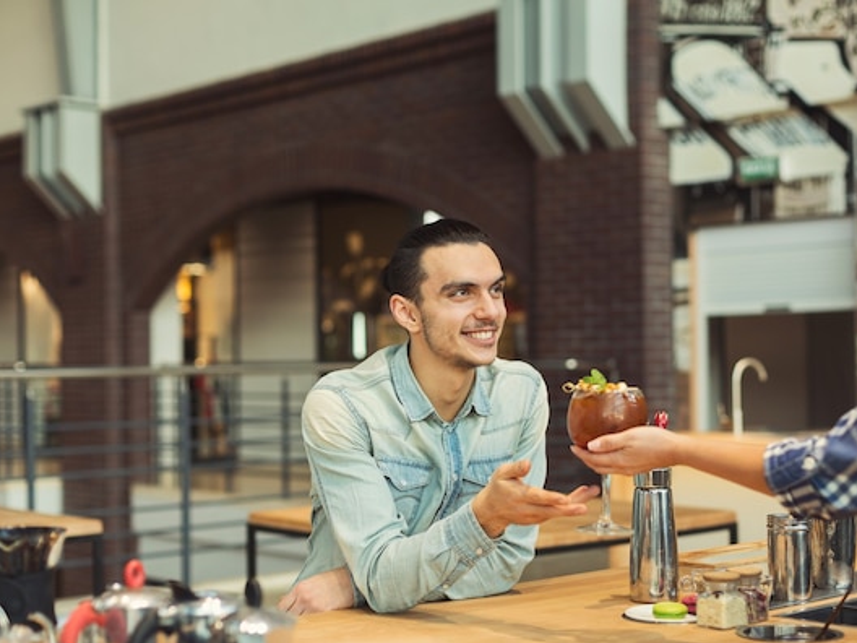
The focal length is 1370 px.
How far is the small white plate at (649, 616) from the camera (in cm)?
213.7
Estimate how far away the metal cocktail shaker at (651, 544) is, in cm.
227.0
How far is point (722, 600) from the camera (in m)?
2.033
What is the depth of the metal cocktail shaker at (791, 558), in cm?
221.3
